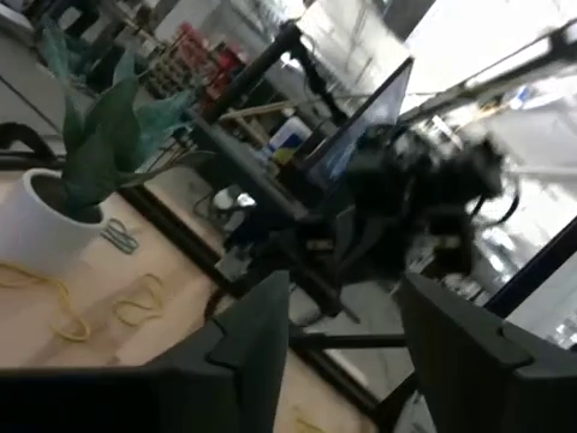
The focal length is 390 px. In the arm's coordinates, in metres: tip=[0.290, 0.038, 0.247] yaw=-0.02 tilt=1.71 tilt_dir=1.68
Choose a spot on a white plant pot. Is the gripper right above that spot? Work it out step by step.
White plant pot: pixel (36, 238)
Spot straight below the gripper: below the picture
Error right in the picture ≈ -0.180 m
Error up in the picture ≈ 0.275 m
Picture right, in the arm's axes = (cos(yaw), sin(yaw)) = (cos(-0.02), sin(-0.02)) = (1.000, -0.020)
Picture up, in the arm's axes = (-sin(yaw), cos(yaw)) = (0.020, 1.000)
Move = error right · picture right + error up · picture up = -0.180 · (1.000, -0.020) + 0.275 · (0.020, 1.000) = (-0.174, 0.279) m
New position = tip + move = (0.290, 0.038) + (-0.174, 0.279) = (0.116, 0.317) m
Length of the move = √((-0.174)² + 0.279²) = 0.329 m
Lined up (within 0.02 m)? 0.329 ≥ 0.02, so no
